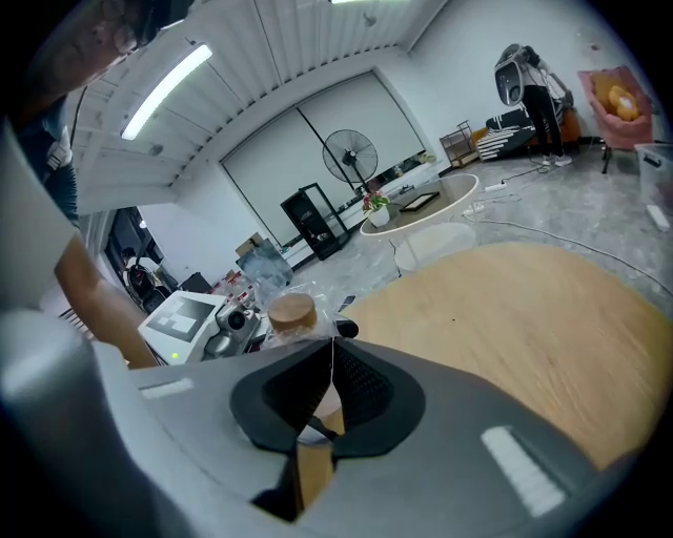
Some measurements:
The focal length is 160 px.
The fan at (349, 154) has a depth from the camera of 1.91 m.
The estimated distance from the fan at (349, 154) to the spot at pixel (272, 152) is 1.52 m.
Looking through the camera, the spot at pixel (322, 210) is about 2.36 m away.
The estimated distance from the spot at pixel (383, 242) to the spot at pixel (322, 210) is 1.13 m.
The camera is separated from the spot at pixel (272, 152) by 2.42 m.
